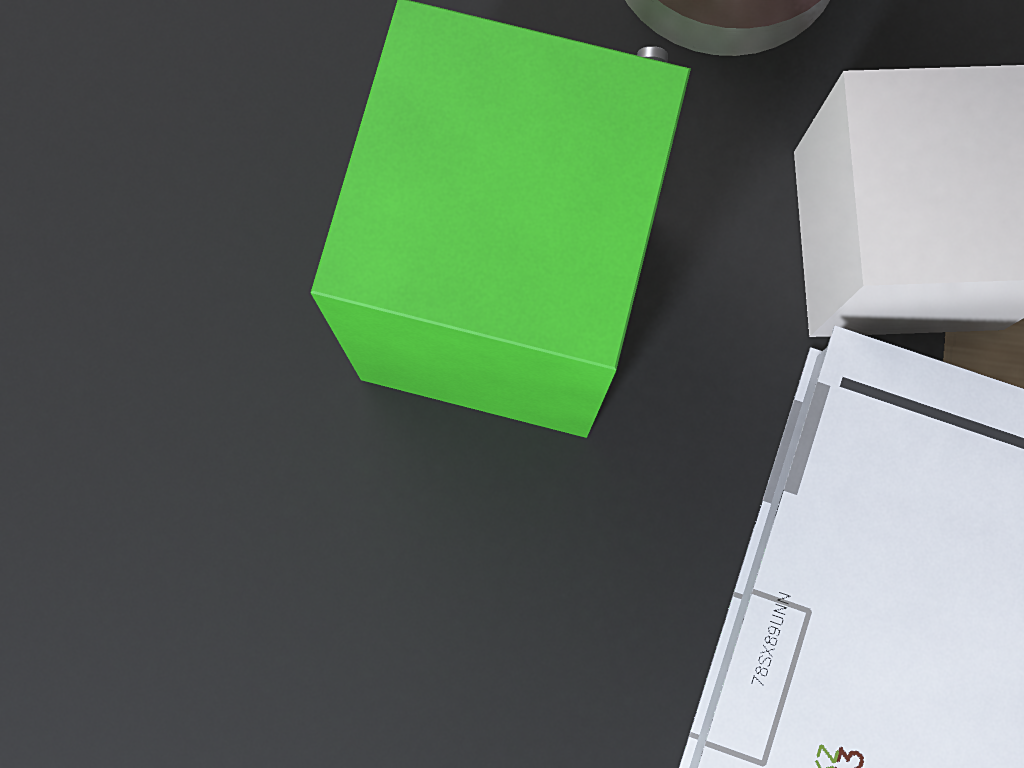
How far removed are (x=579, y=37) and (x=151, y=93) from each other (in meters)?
0.11

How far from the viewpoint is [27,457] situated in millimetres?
300

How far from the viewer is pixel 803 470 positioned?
0.28 m

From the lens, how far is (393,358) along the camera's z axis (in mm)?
265

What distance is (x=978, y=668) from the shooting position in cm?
26.9

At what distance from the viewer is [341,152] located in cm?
31.4

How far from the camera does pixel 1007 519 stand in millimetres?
275

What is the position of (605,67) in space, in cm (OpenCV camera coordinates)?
(1.7, -5.7, 23.2)

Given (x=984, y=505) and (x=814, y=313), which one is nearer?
(x=984, y=505)

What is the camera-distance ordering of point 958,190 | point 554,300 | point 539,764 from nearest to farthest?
point 554,300 < point 958,190 < point 539,764

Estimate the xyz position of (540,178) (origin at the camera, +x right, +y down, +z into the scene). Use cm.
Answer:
(0.5, -3.7, 22.8)

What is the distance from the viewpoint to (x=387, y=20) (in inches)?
12.64

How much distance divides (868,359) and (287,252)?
0.454 ft

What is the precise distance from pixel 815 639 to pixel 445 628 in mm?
83

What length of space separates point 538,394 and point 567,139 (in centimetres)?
5.7

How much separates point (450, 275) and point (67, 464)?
0.412 ft

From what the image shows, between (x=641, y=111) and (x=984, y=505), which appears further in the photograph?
(x=984, y=505)

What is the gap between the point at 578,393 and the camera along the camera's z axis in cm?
25.1

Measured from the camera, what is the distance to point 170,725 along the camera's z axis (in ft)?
0.95

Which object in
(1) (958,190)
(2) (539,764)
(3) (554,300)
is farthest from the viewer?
(2) (539,764)

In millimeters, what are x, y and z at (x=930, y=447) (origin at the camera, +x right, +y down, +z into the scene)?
(91, 14, 277)

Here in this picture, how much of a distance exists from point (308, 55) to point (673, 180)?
96mm
